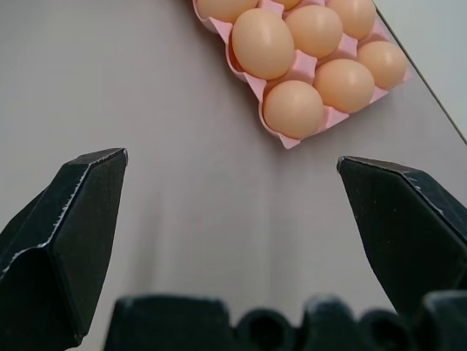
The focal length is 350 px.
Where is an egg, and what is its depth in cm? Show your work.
Location: (261, 37)
Edges: (246, 11), (278, 76)
Span in the image = sqrt((278 - 246)^2 + (76 - 11)^2) = 72 px
Actual span: about 4.9 cm
Depth = focal length * actual span / span in the image = 350 * 4.9 / 72 = 23.8 cm
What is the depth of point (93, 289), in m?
0.073
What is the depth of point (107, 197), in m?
0.084
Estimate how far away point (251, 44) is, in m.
0.222
